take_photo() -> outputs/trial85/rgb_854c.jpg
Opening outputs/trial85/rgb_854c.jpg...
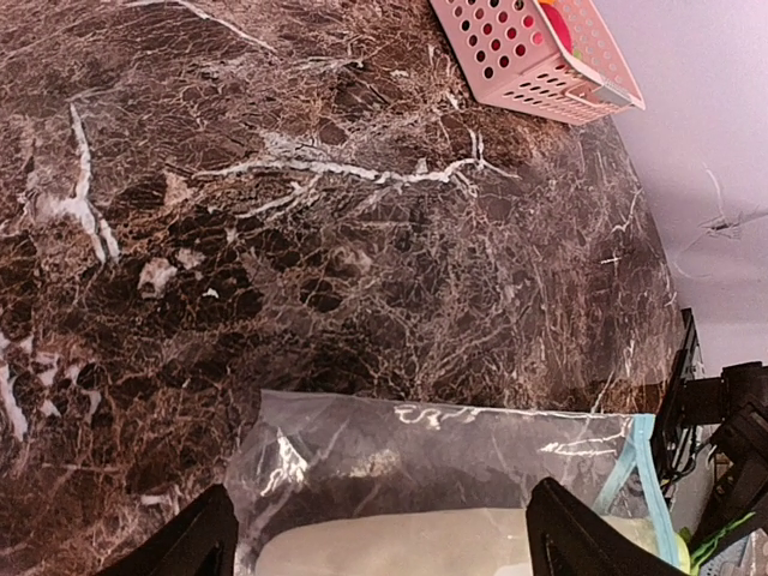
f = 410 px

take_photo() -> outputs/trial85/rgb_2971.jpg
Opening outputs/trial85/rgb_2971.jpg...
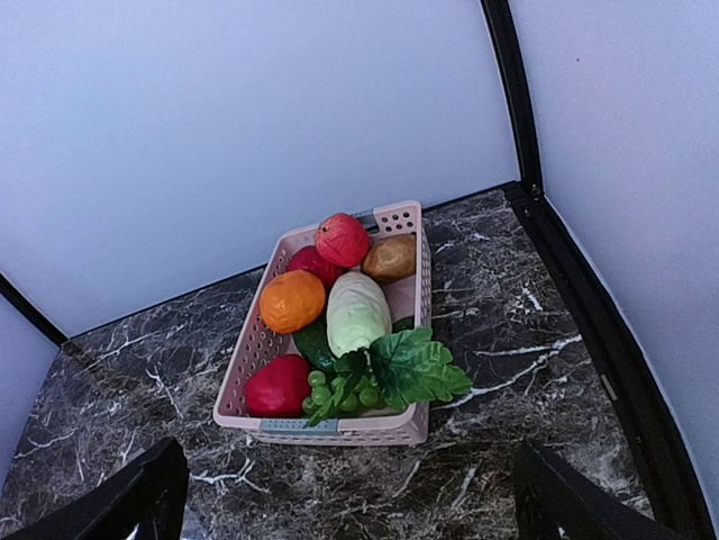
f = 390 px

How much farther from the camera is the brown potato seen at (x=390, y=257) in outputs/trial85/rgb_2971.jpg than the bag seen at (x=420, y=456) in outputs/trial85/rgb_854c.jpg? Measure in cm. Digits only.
27.2
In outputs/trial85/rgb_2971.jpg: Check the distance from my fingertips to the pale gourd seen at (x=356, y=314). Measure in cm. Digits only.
25.7
